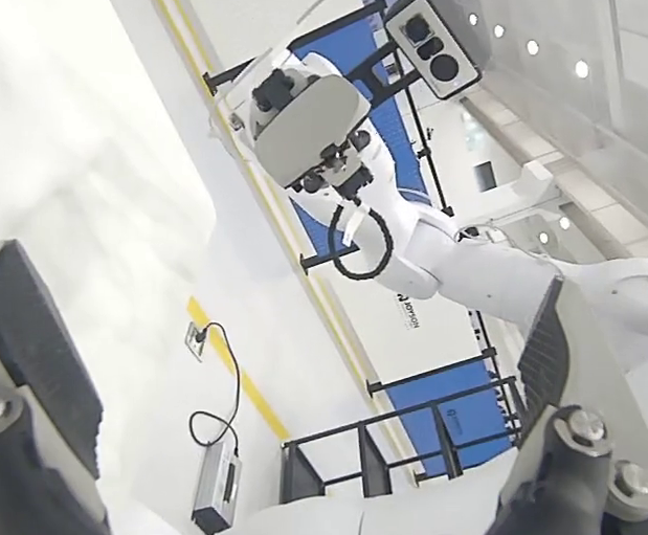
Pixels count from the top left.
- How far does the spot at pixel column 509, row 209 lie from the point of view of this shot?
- Approximately 5.87 meters.
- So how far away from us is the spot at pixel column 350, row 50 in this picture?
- 3.05 meters from the camera.
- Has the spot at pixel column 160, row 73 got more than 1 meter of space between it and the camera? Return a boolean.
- true
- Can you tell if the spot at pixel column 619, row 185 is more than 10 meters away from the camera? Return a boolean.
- false
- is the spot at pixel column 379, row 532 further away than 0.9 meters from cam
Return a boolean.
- false
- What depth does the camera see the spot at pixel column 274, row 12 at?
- Looks like 2.88 meters.
